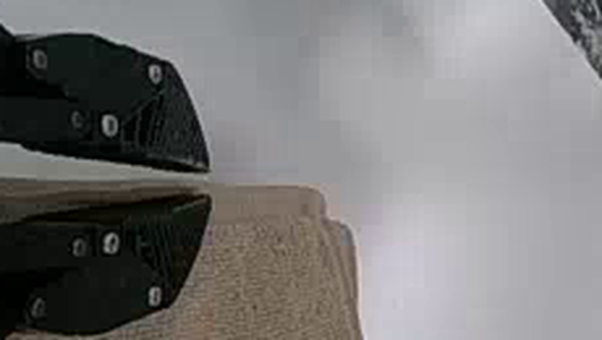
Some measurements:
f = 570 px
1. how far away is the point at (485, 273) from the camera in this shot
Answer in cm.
38.6
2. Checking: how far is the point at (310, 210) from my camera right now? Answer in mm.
274
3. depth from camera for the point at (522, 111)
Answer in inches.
19.4
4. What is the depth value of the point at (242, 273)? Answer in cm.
24.8
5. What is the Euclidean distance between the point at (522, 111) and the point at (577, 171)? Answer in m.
0.095
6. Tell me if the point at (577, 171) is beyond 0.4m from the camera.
Yes.
